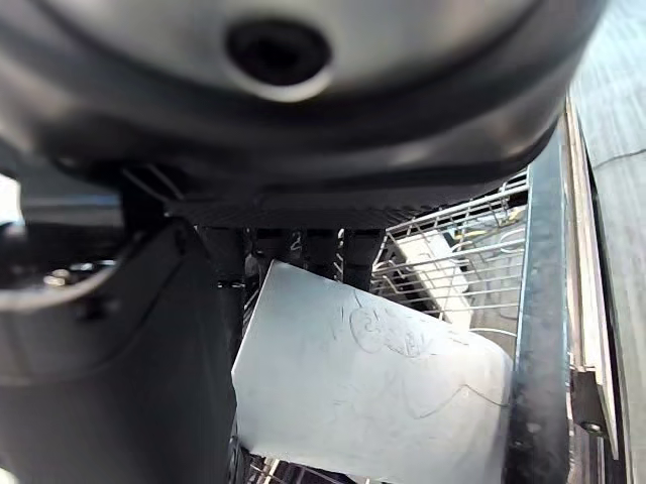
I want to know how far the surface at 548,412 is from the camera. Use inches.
3.7in or so.
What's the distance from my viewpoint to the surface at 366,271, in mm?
That's 133mm.
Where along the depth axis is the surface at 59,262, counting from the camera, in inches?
Its depth is about 1.7in.
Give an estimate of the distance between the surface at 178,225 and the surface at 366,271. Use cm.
It's about 9.4cm.
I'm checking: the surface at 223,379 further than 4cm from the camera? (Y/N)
Y
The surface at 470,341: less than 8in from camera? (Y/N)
Y
